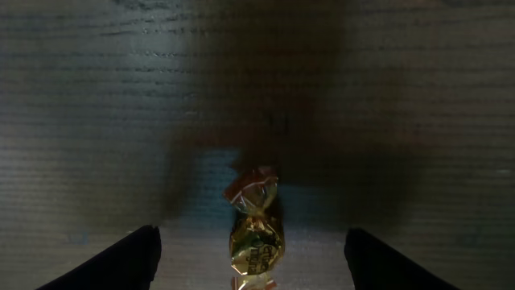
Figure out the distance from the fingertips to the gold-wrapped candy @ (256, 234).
0.4 in
